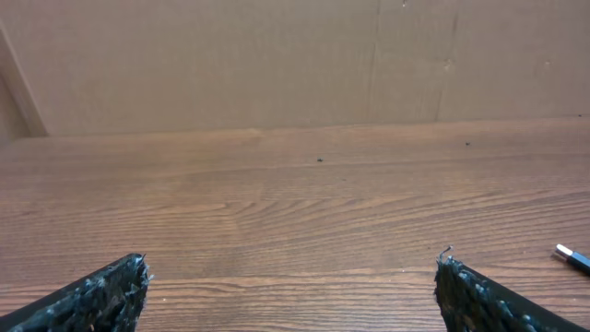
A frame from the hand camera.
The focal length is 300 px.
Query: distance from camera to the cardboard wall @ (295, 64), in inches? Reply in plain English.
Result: The camera sees the cardboard wall @ (295, 64) at a depth of 22.2 inches.
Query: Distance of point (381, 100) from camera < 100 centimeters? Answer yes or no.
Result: Yes
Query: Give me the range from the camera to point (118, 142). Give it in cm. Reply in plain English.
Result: The distance between the lens and point (118, 142) is 58.8 centimeters.
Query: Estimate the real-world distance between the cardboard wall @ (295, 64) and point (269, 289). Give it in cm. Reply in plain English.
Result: The cardboard wall @ (295, 64) and point (269, 289) are 41.8 centimeters apart.
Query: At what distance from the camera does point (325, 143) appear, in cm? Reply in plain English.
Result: Measured from the camera, point (325, 143) is 55.0 centimeters away.
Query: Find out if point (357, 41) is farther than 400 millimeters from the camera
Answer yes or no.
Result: Yes
